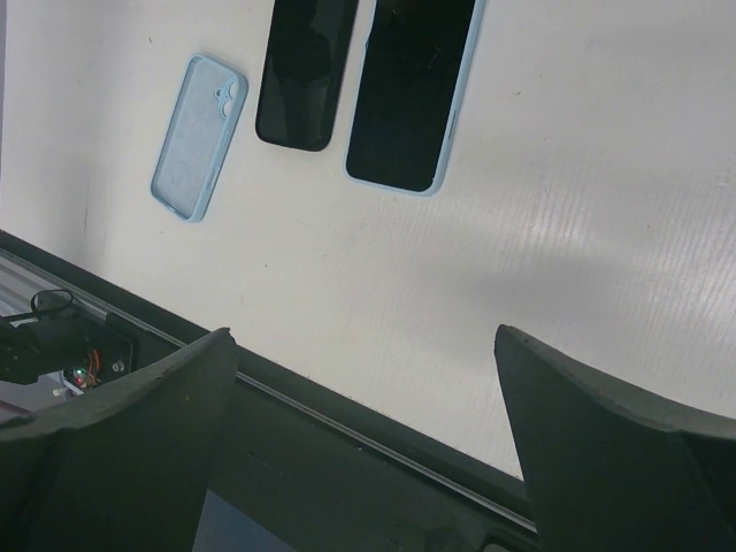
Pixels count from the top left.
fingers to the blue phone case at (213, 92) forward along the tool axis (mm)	325
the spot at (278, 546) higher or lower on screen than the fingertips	lower
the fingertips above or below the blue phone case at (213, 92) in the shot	below
